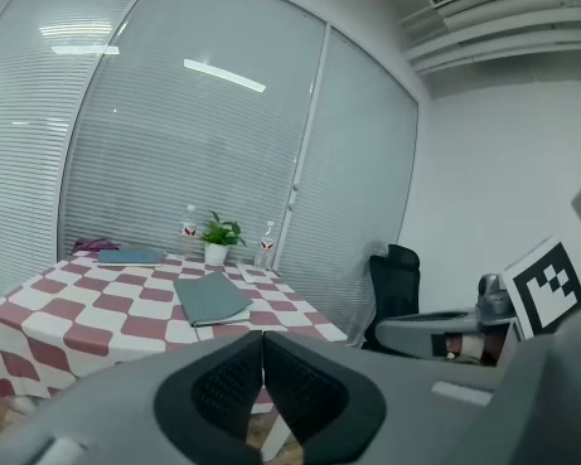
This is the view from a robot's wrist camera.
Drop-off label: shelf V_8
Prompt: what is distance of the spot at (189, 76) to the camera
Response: Around 25.4 inches.

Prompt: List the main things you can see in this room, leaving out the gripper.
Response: table, tablecloth, folders, bottles, plant, chair, blinds

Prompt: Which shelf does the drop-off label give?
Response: shelf V_8

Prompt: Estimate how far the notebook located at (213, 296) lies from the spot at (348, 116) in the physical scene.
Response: 49.3 inches or so.

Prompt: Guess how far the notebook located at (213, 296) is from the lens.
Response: Roughly 17.3 inches.

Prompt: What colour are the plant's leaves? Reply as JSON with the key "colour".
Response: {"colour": "green"}

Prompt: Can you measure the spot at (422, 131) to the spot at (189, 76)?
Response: It's about 74.0 inches.

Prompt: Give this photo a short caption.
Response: Gripper's view of an office room

